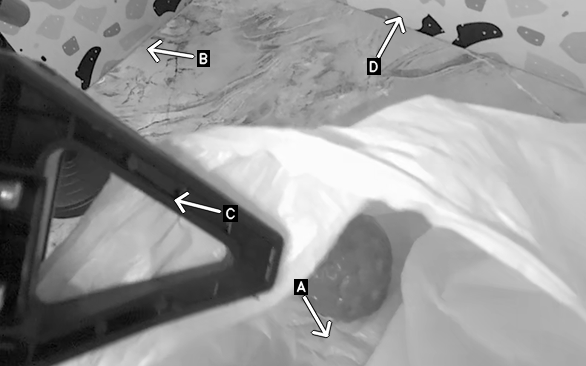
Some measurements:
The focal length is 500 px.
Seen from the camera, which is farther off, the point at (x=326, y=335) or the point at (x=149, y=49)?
the point at (x=149, y=49)

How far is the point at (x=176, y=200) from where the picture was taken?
about 11.6 cm

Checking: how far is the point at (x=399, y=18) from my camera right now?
about 59.7 cm

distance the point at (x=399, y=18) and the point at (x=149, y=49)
about 30.0 cm

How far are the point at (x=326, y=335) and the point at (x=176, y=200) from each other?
about 29.1 cm

